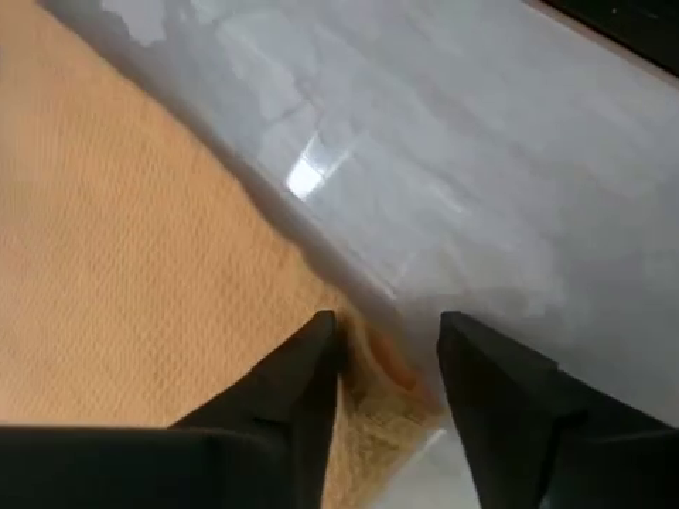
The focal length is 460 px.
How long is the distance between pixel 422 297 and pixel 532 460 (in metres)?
0.05

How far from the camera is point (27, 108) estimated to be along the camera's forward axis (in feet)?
0.57

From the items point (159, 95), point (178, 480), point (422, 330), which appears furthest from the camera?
point (159, 95)

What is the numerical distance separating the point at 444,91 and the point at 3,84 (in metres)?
0.18

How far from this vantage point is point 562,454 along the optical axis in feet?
0.19

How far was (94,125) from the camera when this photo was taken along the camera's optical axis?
15.7 cm

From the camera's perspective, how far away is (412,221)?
113 mm

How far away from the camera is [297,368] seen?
0.243ft

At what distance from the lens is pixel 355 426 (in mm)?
112

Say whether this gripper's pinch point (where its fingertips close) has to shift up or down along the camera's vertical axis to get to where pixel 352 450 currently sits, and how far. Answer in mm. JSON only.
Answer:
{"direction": "down", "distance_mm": 29}

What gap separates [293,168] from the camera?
0.13 metres

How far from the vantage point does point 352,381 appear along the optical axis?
0.11 metres

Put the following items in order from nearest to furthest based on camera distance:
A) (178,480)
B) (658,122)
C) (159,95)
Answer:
(178,480)
(658,122)
(159,95)

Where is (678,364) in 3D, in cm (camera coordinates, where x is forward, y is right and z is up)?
(8.5, 6.5, -2.1)

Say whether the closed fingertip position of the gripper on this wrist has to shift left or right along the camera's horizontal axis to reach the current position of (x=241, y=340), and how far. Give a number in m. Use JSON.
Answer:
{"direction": "left", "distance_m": 0.040}

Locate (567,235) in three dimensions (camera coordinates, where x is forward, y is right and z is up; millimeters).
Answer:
(95, 48, 4)

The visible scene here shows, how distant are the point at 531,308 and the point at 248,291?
0.07 meters

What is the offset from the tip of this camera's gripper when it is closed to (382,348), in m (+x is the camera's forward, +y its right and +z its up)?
(0.000, -0.003, -0.002)

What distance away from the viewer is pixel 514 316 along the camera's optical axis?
3.97 inches

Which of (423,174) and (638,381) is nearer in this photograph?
(638,381)

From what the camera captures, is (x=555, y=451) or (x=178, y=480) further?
(x=555, y=451)

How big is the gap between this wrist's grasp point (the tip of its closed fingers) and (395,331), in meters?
0.005

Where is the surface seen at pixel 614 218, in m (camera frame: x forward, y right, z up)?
(0.091, 0.056, 0.007)

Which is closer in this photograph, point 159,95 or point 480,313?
point 480,313

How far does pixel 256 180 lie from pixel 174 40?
0.06m

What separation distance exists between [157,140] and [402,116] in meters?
0.08

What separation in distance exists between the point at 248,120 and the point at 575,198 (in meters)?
0.09
